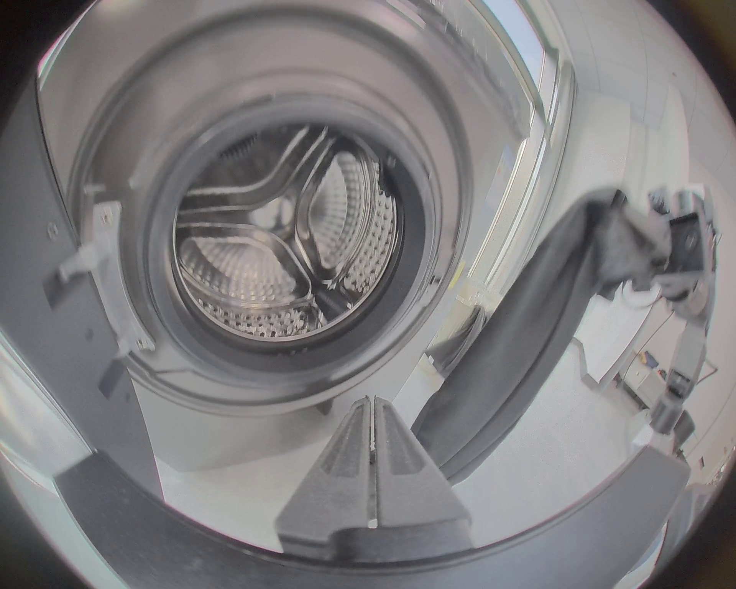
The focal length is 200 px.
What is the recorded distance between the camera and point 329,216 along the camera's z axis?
0.479 metres

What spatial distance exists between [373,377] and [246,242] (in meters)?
0.394

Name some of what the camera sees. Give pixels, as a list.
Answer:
- garment (521, 329)

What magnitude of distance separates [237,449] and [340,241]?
0.549 metres

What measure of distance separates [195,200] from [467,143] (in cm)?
46.6

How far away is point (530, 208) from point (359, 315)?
84.37 inches

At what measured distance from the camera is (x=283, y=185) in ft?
1.173

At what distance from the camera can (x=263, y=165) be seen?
320mm

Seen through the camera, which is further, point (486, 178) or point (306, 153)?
point (306, 153)

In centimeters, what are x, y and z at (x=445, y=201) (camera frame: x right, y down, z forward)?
(10.2, -12.2, 23.6)

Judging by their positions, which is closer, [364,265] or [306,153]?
[306,153]

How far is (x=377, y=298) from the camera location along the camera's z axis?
35.2 centimetres

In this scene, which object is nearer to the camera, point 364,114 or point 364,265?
point 364,114

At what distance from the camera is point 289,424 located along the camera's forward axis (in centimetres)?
31.1

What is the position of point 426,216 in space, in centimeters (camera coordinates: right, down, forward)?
(7.2, -9.5, 22.6)

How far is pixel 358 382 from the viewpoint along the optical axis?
35.4cm

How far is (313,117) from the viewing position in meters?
0.110

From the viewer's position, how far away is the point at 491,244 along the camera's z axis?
1.715 metres
